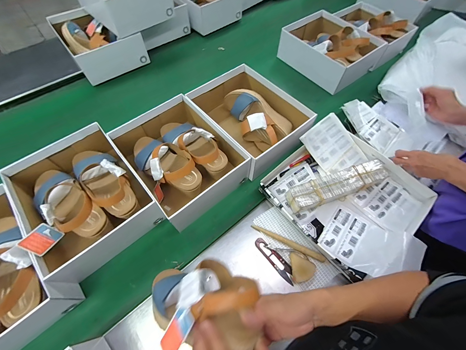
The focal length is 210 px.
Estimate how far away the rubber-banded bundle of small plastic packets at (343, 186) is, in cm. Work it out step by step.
Opposite edges: (288, 203), (386, 169)
Actual size ≈ 26.7 cm
Apparent size = √((386 − 288)² + (203 − 169)²) = 104 px
Distance = focal length × actual size ÷ apparent size = 210 × 26.7 ÷ 104 = 53.9 cm
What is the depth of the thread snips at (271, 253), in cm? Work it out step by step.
Opposite edges: (255, 241), (293, 284)
Actual size ≈ 13.3 cm
Apparent size = √((293 − 255)² + (284 − 241)²) = 57 px
Distance = focal length × actual size ÷ apparent size = 210 × 13.3 ÷ 57 = 49.0 cm
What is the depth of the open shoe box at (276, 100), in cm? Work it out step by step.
Opposite edges: (223, 73), (286, 155)
Actual size ≈ 31.4 cm
Apparent size = √((286 − 223)² + (155 − 73)²) = 103 px
Distance = focal length × actual size ÷ apparent size = 210 × 31.4 ÷ 103 = 64.0 cm
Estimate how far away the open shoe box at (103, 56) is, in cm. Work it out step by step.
Opposite edges: (78, 7), (109, 80)
Actual size ≈ 30.1 cm
Apparent size = √((109 − 78)² + (80 − 7)²) = 79 px
Distance = focal length × actual size ÷ apparent size = 210 × 30.1 ÷ 79 = 80.0 cm
